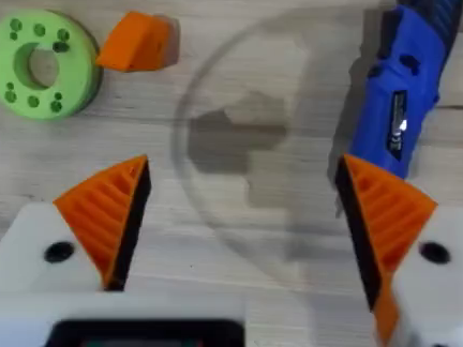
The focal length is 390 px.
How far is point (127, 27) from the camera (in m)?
0.26
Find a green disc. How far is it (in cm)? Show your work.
Pixel: (33, 30)
Edges: (41, 11), (41, 118)
Size in the image = 118 - 11 = 107 px
True size ≈ 8.5 cm
Depth = focal length · true size / size in the image = 390 · 8.5 / 107 = 31.0 cm
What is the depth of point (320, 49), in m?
0.32
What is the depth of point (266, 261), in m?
0.36
